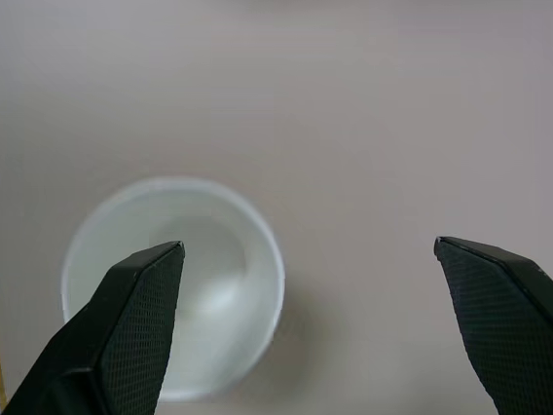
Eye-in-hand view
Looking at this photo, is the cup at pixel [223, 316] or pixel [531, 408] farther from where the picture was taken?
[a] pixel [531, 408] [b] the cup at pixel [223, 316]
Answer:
[b]
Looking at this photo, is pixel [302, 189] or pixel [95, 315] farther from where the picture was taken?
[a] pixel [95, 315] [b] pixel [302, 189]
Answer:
[b]
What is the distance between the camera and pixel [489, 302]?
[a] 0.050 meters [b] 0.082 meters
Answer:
[b]
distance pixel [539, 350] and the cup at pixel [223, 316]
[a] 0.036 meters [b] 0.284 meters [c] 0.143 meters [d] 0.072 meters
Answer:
[c]
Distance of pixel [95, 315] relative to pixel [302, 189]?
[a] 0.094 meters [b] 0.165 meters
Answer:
[b]
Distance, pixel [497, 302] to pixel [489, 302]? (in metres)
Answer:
0.003 meters.
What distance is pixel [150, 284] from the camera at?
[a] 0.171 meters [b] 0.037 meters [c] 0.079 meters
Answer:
[c]
